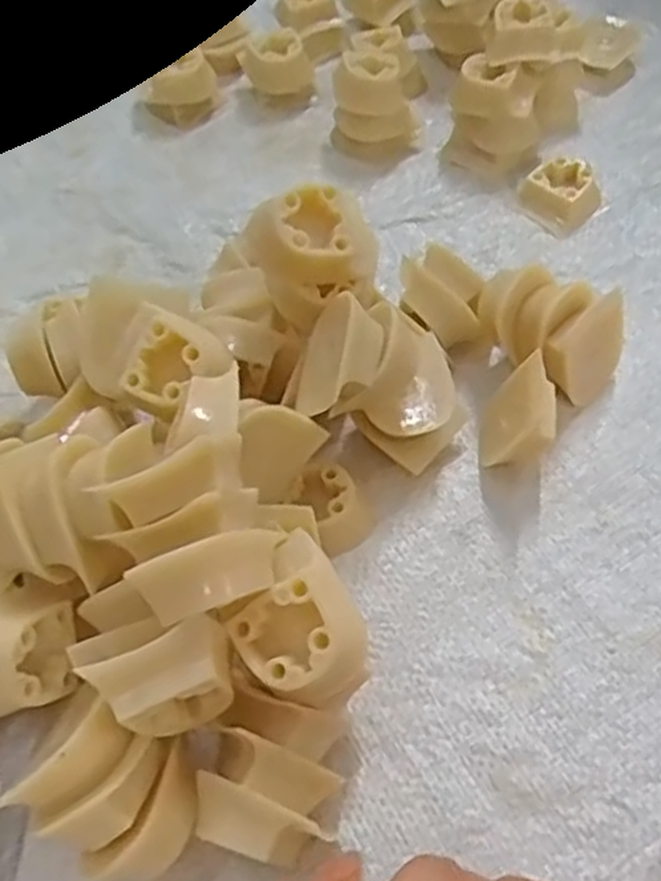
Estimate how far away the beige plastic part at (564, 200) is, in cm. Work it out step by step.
Edge pixels: (588, 163), (536, 217)
Real span: about 4.0 cm
Apparent span = sqrt((588 - 536)^2 + (217 - 163)^2) = 75 px
Focal length: about 800 px
Distance = focal length * real span / apparent span = 800 * 4.0 / 75 = 42.7 cm
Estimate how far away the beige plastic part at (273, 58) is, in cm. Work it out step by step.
Edge pixels: (241, 64), (312, 64)
Real span: about 4.3 cm
Apparent span = 312 - 241 = 71 px
Distance = focal length * real span / apparent span = 800 * 4.3 / 71 = 48.5 cm
